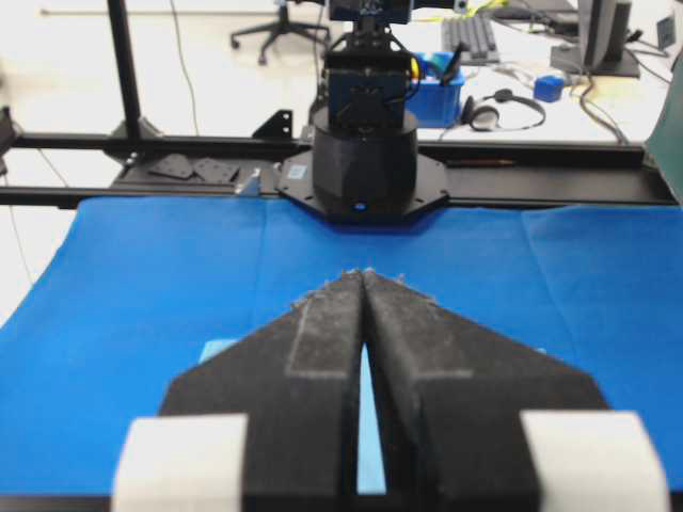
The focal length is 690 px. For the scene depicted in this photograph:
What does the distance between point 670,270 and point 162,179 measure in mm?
587

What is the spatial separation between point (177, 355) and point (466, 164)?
1.644ft

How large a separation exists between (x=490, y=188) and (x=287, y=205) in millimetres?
252

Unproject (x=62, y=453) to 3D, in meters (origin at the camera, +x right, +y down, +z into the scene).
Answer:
(-0.191, 0.131, 0.481)

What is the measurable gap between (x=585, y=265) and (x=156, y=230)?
1.483 ft

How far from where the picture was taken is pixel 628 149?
0.905 metres

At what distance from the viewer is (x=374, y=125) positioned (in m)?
0.707

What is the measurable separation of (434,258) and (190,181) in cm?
33.3

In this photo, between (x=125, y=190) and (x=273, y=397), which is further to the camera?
(x=125, y=190)

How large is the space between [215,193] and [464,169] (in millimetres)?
321

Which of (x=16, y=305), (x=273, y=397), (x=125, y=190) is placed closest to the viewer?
(x=273, y=397)

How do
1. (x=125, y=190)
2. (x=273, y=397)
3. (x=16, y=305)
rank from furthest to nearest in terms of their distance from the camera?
(x=125, y=190), (x=16, y=305), (x=273, y=397)

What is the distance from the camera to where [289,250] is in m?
0.721

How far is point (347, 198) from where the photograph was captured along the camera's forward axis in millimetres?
754

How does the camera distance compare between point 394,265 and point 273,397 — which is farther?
point 394,265

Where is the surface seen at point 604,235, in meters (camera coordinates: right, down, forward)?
(0.292, -0.034, 0.759)

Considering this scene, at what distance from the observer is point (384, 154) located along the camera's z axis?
72.6 cm

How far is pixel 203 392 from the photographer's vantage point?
0.083 metres

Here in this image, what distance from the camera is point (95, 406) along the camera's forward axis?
0.519 m

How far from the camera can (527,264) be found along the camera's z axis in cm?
70.6

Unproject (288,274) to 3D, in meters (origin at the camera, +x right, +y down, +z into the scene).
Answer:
(-0.048, 0.009, 0.680)

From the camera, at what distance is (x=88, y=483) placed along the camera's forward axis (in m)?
0.460

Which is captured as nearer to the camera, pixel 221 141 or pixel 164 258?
pixel 164 258
